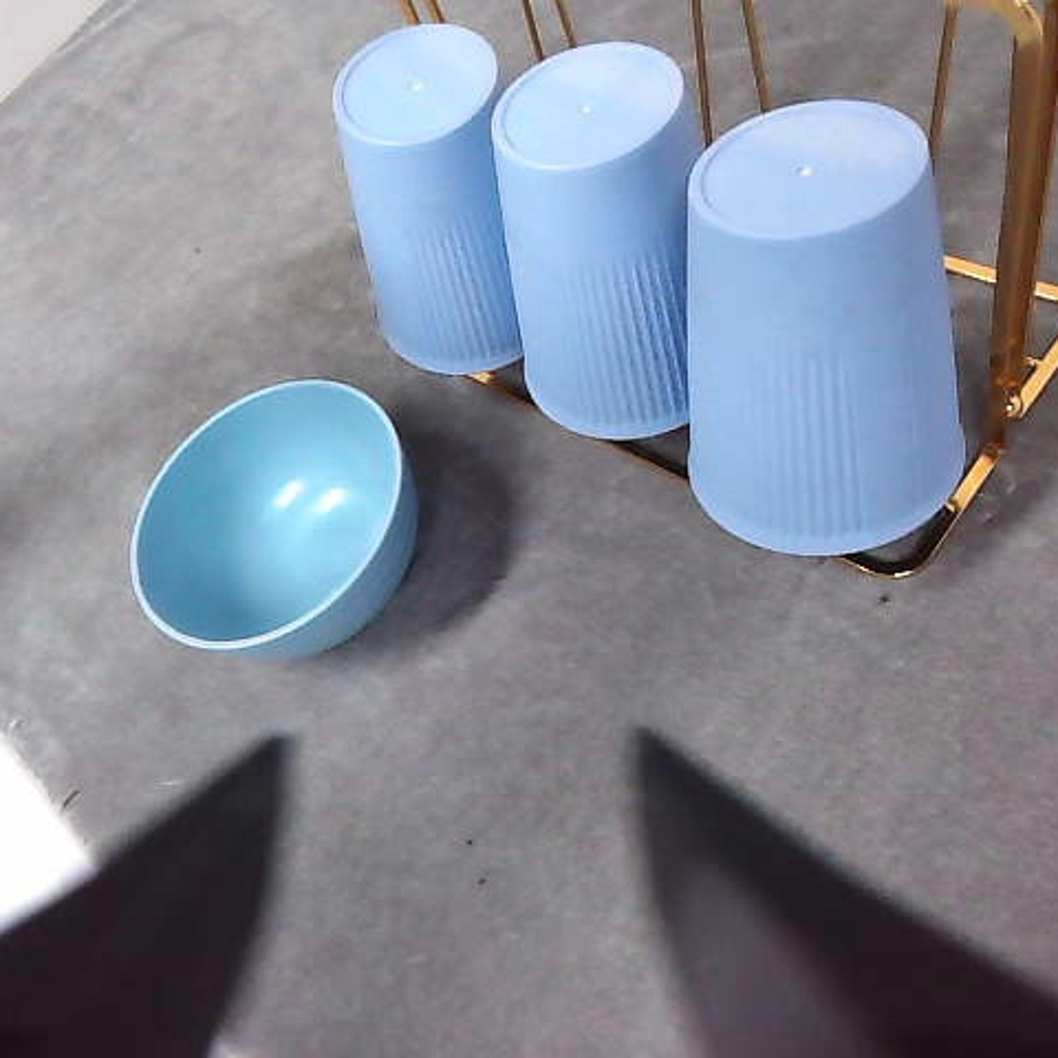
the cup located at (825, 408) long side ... 12.3 centimetres.
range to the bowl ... 43.6 centimetres.
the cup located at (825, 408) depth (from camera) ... 26.1 centimetres.
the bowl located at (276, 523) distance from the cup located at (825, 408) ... 24.9 centimetres.
